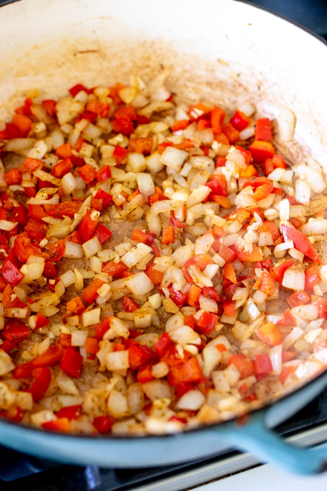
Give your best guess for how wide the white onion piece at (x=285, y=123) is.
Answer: 1.0 centimetres or so.
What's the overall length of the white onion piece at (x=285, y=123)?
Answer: I make the white onion piece at (x=285, y=123) about 2.0 centimetres.
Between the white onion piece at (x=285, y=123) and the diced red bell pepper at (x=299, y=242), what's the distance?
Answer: It comes to 7.6 centimetres.
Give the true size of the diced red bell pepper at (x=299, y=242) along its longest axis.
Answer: 2.9 centimetres.
